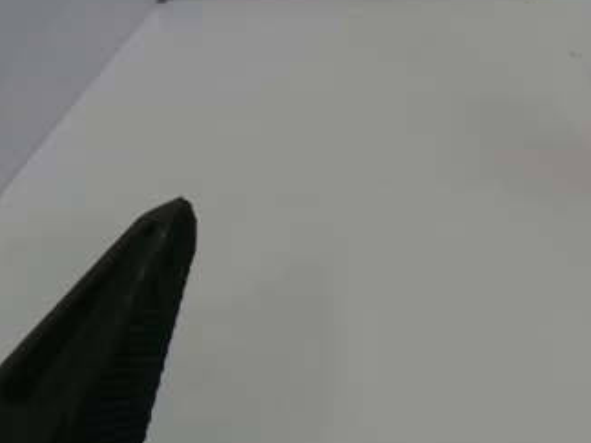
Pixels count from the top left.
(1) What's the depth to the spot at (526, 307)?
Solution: Close to 292 millimetres.
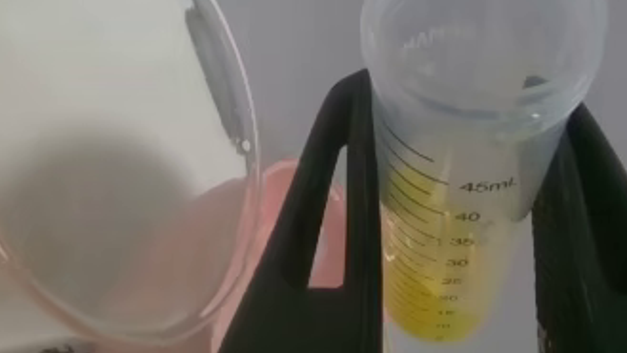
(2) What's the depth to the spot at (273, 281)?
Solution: Close to 83 millimetres.
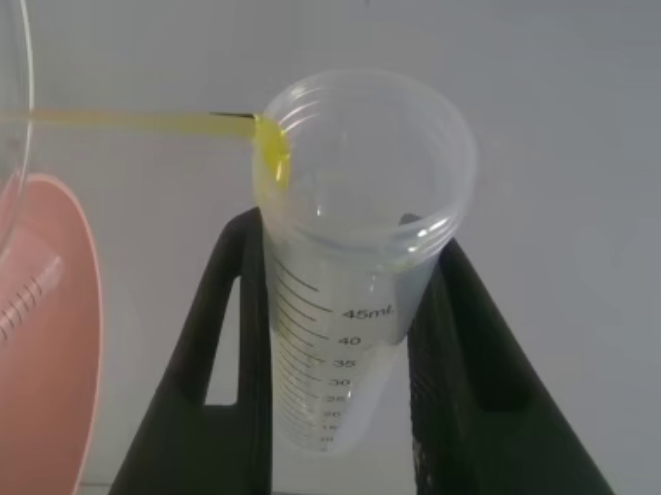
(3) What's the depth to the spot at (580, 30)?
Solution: Close to 284 millimetres.
